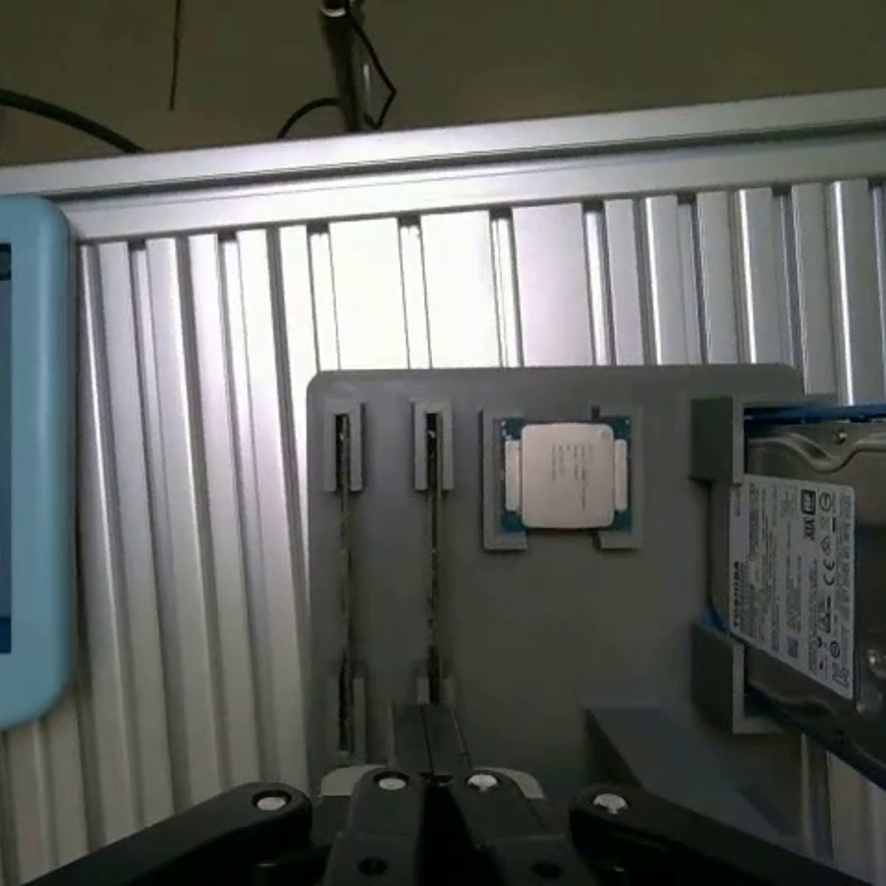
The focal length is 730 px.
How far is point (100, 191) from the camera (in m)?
0.321
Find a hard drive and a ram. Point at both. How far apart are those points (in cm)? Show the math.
Hard drive: pixel (846, 573), depth: about 20.9 cm
Ram: pixel (434, 591), depth: about 30.5 cm
Offset in the image plane: about 11.3 cm
Depth offset = 30.5 - 20.9 = 9.6 cm
Total distance = sqrt(offset in the image plane^2 + depth offset^2) = sqrt(11.3^2 + 9.6^2) = 14.8 cm
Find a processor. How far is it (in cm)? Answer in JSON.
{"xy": [563, 486], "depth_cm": 29.3}
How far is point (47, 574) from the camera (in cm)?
28.7
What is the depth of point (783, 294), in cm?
31.1
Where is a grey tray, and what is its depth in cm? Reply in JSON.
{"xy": [606, 646], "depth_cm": 30.6}
